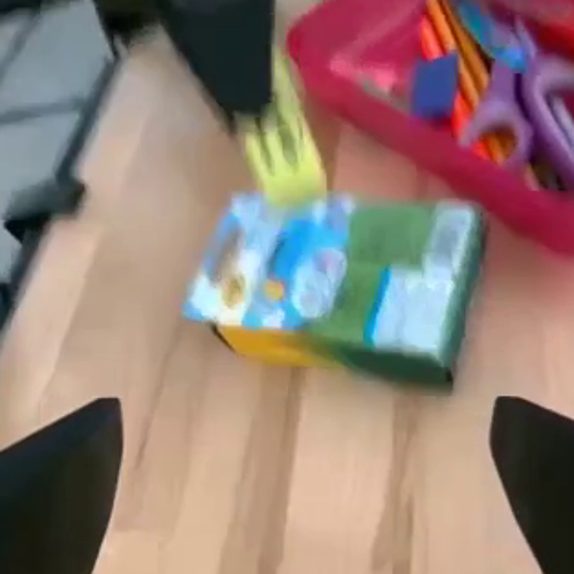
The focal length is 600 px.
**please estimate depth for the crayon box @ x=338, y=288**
0.240 metres

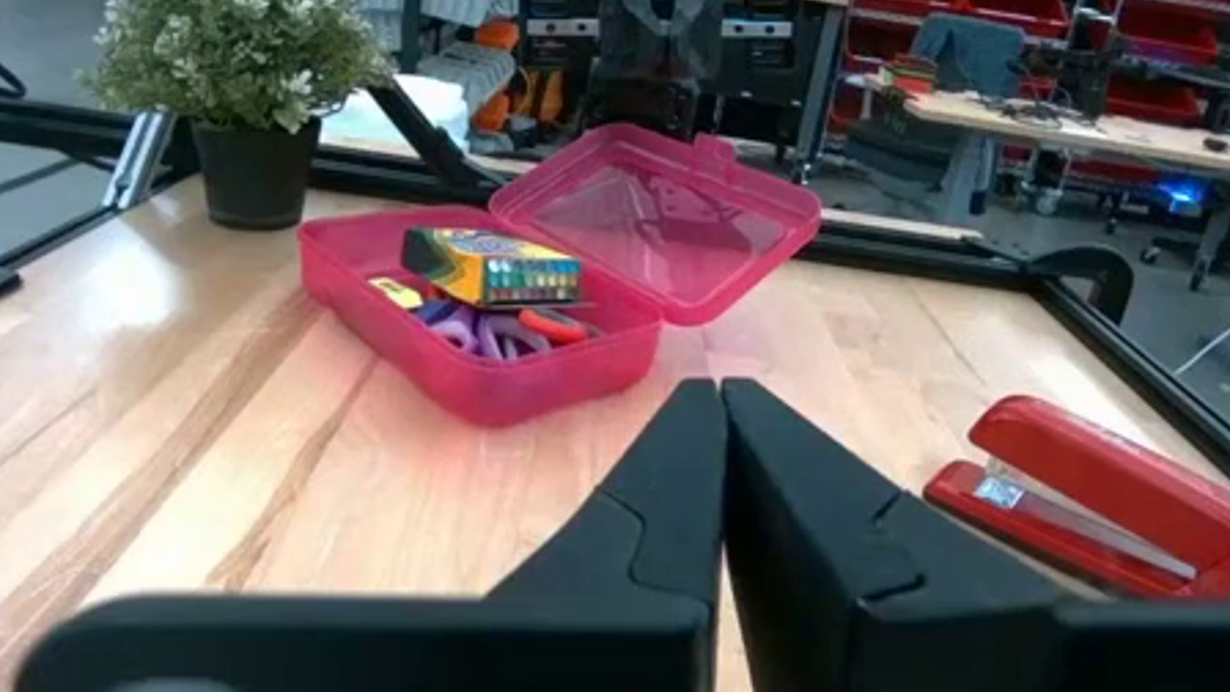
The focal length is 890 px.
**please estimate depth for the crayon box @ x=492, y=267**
0.501 metres

